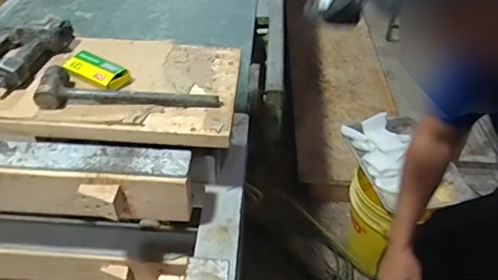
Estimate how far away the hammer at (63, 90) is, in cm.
85.6
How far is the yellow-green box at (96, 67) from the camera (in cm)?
90.3
